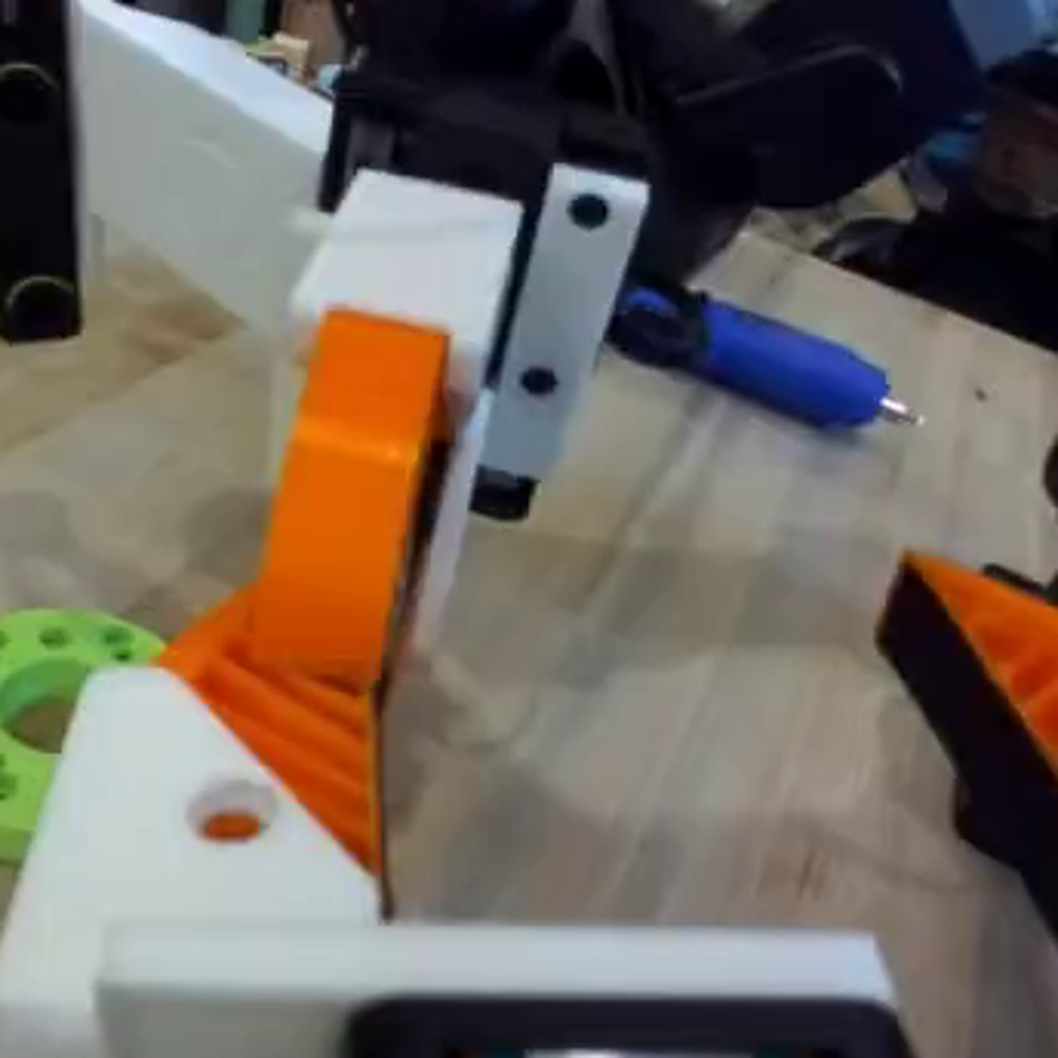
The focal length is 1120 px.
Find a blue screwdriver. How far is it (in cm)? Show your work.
Location: (835, 395)
Endpoints: (756, 397), (782, 325)
Apparent span = sqrt((782 - 756)**2 + (397 - 325)**2) = 77 px
Physical span ~ 4.4 cm
Distance from the camera = focal length * physical span / apparent span = 1120 * 4.4 / 77 = 64.0 cm
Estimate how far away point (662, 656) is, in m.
0.456
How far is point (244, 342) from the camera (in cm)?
57.9
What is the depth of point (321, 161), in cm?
23.9
